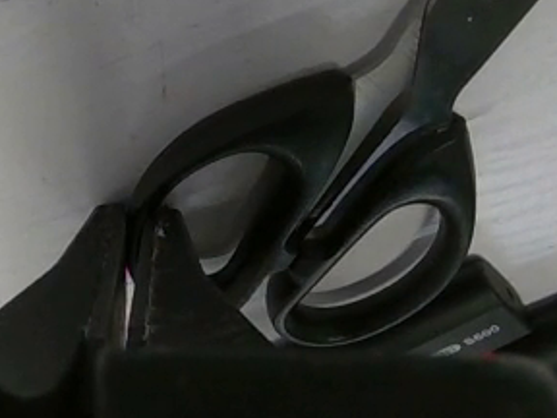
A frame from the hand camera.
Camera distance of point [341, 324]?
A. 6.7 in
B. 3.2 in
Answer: A
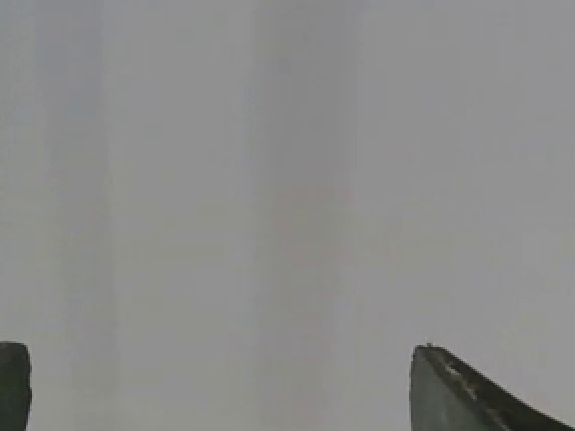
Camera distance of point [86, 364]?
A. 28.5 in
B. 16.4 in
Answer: A
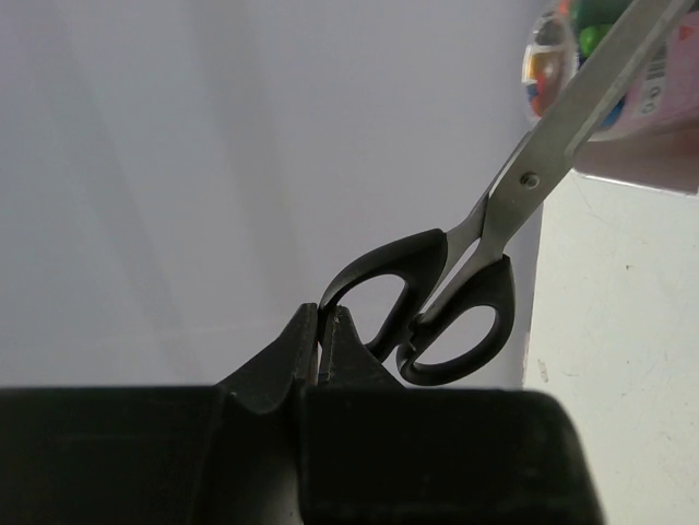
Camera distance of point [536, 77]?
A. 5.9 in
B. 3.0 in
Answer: A
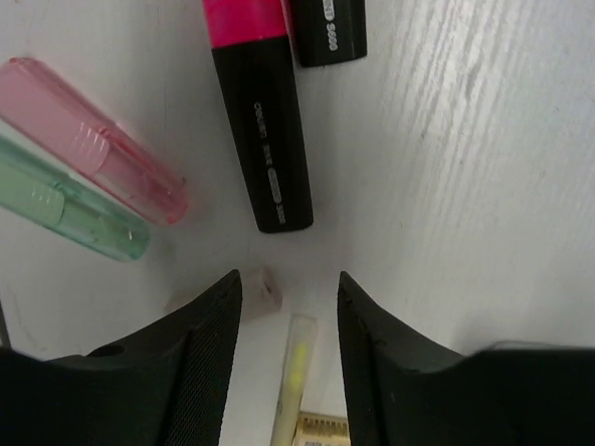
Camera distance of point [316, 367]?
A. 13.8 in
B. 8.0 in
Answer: B
